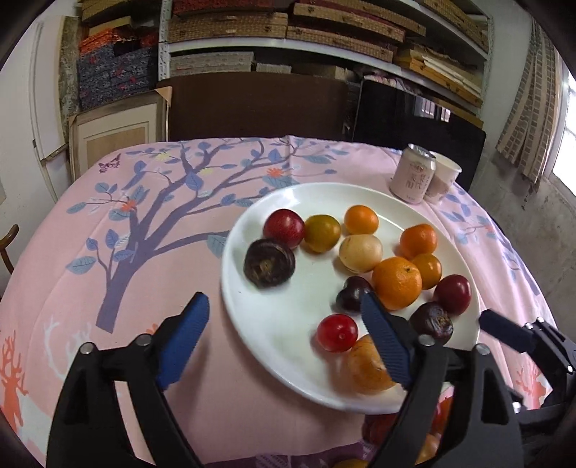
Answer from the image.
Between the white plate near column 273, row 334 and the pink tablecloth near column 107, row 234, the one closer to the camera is the white plate.
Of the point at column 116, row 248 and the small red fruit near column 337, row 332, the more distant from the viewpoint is the point at column 116, row 248.
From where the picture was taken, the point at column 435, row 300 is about 16.7 cm away.
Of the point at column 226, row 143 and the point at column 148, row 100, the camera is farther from the point at column 148, row 100.
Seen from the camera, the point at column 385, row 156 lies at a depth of 47.6 cm.
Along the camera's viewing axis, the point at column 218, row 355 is 14.2 cm out.
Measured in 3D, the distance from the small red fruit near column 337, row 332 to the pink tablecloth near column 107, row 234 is 27.2 cm.
